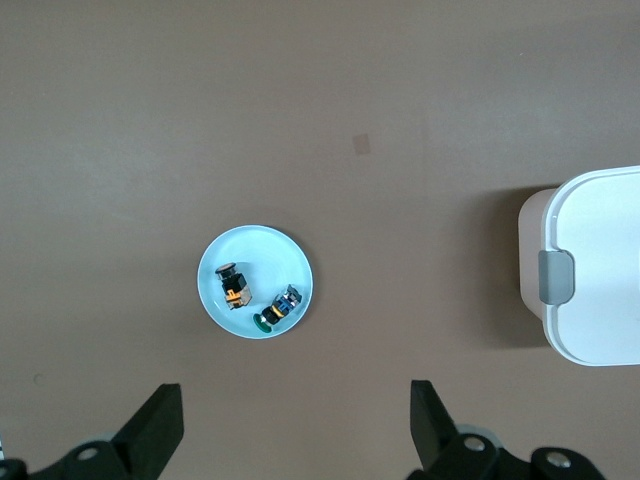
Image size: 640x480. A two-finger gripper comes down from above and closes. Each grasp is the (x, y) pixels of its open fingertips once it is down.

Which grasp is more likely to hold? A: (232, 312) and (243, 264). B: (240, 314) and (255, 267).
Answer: A

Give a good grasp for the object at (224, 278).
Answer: [[217, 286], [259, 284]]

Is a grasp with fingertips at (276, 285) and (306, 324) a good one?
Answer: Yes

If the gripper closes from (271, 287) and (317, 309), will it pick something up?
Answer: Yes

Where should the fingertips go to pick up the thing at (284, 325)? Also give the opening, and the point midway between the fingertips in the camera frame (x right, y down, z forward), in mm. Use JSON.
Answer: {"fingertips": [[270, 295], [301, 324]], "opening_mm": 70, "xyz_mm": [-60, 106, 628]}

